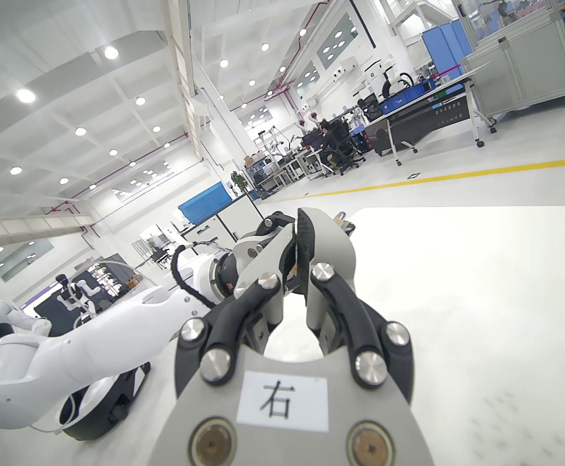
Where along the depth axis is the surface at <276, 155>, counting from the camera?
5.84 metres

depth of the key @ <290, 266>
0.11 metres

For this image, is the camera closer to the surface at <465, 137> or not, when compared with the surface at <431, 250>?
No

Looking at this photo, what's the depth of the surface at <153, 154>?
5.81 metres

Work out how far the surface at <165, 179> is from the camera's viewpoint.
5.86 metres

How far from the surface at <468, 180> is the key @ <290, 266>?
2.19 metres

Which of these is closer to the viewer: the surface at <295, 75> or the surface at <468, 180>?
The surface at <468, 180>

